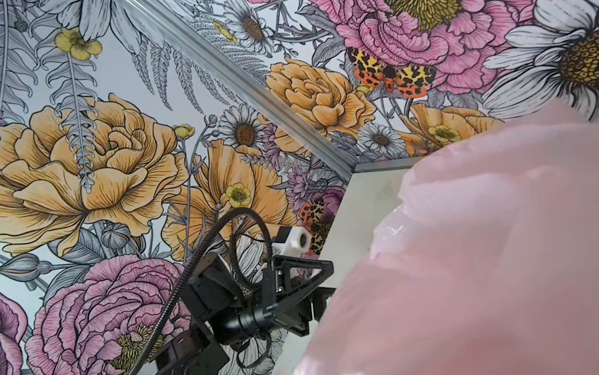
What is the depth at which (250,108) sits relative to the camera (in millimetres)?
836

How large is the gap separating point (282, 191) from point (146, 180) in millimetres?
323

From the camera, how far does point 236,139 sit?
2.680ft

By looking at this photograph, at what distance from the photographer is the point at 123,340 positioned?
0.69m

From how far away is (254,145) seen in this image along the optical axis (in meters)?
0.84

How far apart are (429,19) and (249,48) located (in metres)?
0.39

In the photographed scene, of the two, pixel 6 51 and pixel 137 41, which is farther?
pixel 137 41

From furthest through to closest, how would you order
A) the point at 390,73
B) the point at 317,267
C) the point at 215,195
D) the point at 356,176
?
the point at 356,176 > the point at 215,195 > the point at 390,73 > the point at 317,267

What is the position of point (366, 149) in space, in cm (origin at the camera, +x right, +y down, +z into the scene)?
(18.3, -9.1, 85.5)

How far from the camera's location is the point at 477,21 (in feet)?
1.32

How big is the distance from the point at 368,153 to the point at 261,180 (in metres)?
0.29

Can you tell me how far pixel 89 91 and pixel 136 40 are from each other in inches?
5.46

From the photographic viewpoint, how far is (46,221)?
0.64 m

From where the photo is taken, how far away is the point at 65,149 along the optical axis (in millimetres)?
654

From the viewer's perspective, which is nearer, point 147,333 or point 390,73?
point 390,73

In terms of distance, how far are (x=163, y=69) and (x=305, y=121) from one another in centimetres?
34.9

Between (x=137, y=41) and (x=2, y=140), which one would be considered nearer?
(x=2, y=140)

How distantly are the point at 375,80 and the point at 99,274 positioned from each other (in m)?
0.65

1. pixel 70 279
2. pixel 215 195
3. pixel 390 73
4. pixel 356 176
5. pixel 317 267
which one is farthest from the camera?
pixel 356 176

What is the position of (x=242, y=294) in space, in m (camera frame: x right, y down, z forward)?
(-0.076, 0.139, 0.442)

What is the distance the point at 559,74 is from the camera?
40.6 cm

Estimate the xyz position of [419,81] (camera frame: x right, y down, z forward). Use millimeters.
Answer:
(206, -167, 543)

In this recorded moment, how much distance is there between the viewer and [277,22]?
59.7 cm
